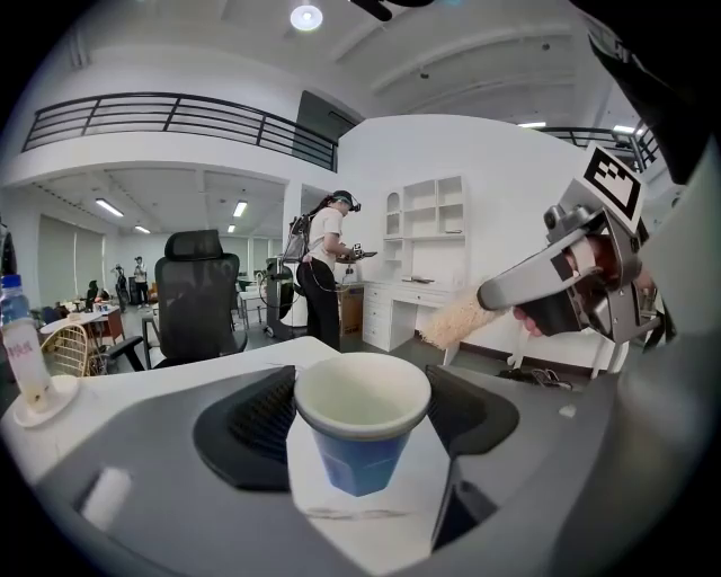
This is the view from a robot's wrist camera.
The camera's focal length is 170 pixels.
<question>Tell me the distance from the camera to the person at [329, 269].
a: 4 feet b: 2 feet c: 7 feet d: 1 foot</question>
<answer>a: 4 feet</answer>
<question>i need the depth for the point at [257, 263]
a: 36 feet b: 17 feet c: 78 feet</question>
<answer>b: 17 feet</answer>
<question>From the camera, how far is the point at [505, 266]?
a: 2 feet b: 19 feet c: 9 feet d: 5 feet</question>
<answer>d: 5 feet</answer>
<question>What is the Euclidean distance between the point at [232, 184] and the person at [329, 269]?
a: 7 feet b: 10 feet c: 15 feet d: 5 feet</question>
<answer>b: 10 feet</answer>
